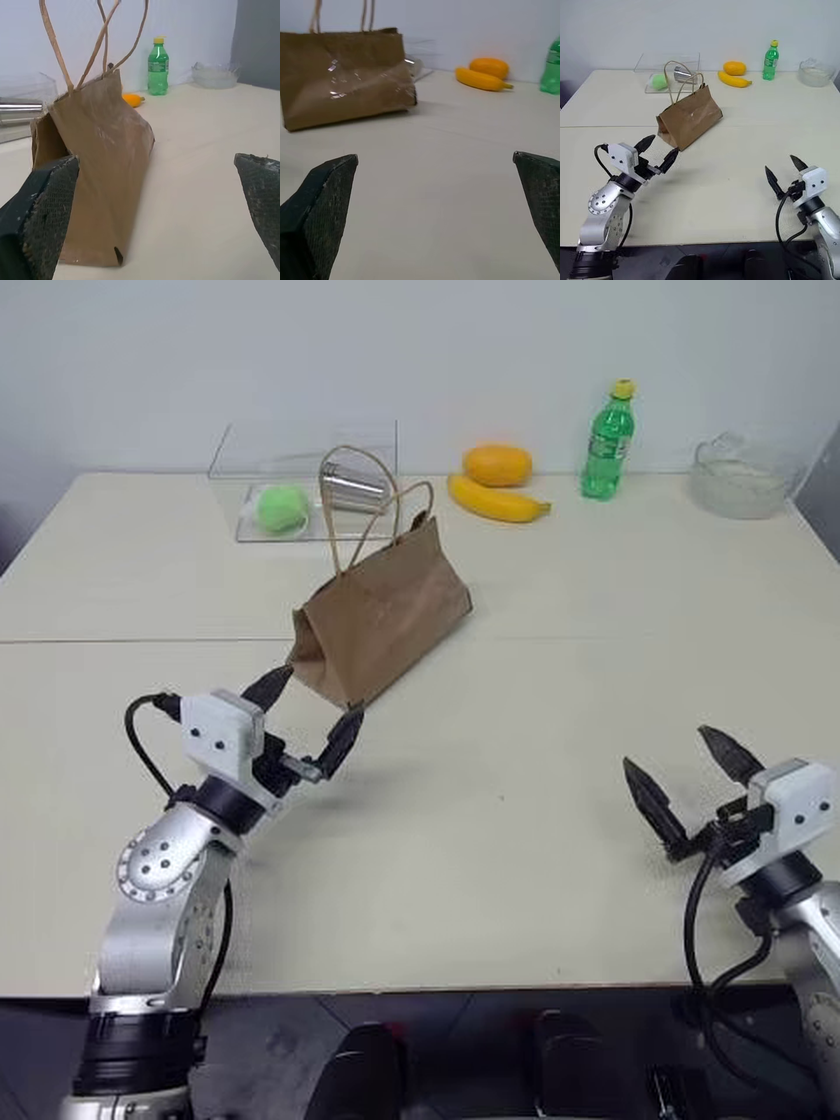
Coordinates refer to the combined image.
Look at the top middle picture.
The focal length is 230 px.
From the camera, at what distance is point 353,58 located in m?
0.361

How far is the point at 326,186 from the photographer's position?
70mm

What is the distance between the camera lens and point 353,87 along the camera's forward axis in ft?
1.171

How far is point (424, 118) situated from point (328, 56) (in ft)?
0.597

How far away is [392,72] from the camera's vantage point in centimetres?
38.8

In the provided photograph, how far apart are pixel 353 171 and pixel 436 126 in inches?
11.27

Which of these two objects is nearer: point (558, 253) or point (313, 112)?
point (558, 253)

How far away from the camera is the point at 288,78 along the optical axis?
32.3cm

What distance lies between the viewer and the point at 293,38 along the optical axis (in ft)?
1.050

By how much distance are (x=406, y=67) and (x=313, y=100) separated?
16.4 centimetres

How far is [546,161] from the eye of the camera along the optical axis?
0.271 ft

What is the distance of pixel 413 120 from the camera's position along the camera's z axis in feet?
1.301

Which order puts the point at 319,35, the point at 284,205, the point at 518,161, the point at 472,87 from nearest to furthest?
the point at 284,205 < the point at 518,161 < the point at 319,35 < the point at 472,87

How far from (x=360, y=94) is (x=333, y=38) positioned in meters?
0.092

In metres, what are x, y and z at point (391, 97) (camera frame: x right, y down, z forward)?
(-0.046, -0.069, 0.378)

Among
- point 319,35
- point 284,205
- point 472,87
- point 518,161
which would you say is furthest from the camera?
point 472,87

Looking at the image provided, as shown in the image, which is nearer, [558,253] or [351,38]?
[558,253]

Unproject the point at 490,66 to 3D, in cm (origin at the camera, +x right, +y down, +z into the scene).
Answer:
(18.9, -19.5, 62.1)

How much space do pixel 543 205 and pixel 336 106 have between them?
0.325 meters

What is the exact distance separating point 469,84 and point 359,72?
315mm

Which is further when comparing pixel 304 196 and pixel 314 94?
pixel 314 94

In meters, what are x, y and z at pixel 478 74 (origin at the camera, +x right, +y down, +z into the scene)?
(0.143, -0.159, 0.571)

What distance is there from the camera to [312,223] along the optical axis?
60mm
